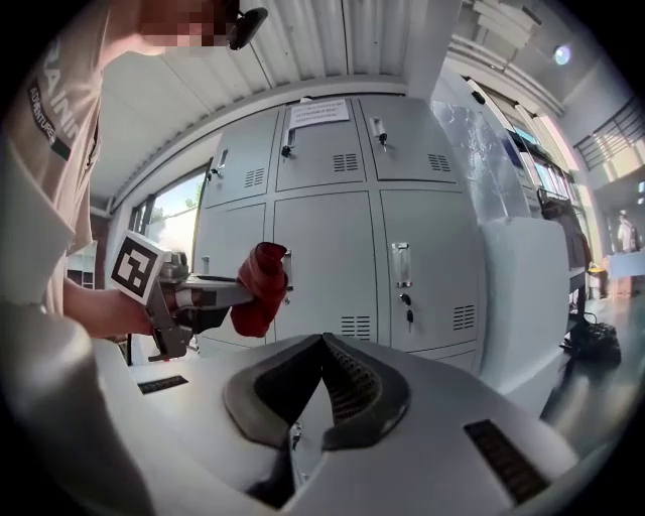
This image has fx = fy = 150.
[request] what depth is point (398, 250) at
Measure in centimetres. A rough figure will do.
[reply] 35 cm
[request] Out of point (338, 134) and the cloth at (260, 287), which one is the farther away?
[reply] Point (338, 134)
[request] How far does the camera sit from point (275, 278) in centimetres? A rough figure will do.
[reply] 17 cm
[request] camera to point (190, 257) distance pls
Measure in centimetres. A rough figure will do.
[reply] 134 cm
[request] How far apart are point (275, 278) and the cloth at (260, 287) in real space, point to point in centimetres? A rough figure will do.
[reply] 2 cm
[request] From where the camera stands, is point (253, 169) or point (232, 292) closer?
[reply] Point (232, 292)
